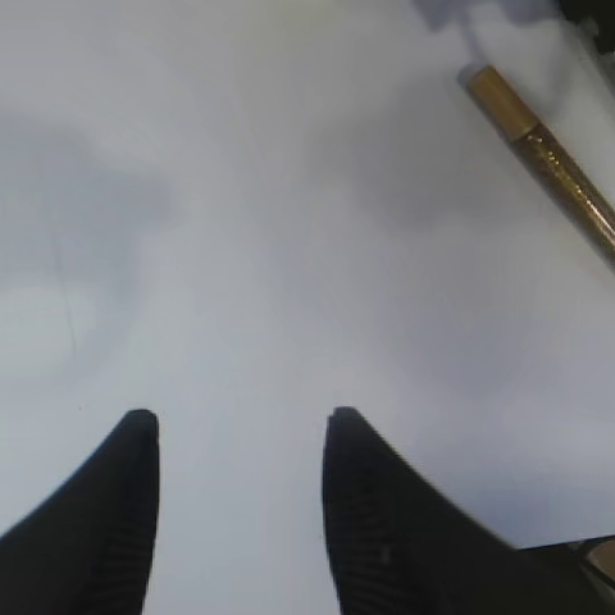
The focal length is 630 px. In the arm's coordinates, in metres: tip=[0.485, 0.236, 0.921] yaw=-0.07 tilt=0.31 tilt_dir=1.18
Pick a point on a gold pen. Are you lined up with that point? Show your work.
Gold pen: pixel (520, 127)
Where the gripper would land: (203, 335)
Gap right in the picture: about 0.126 m
Gap up in the picture: about 0.086 m
Picture right, in the arm's axes = (cos(yaw), sin(yaw)) = (cos(-0.07), sin(-0.07)) = (0.998, -0.070)
Picture up, in the arm's axes = (-sin(yaw), cos(yaw)) = (0.070, 0.998)
Move = gap right * picture right + gap up * picture up = 0.126 * (0.998, -0.070) + 0.086 * (0.070, 0.998) = (0.132, 0.077) m
Target = tip + move = (0.485, 0.236) + (0.132, 0.077) = (0.617, 0.313) m
Distance to move = sqrt(0.132^2 + 0.077^2) = 0.153 m
Lined up (within 0.02 m)? 0.153 >= 0.02, so no
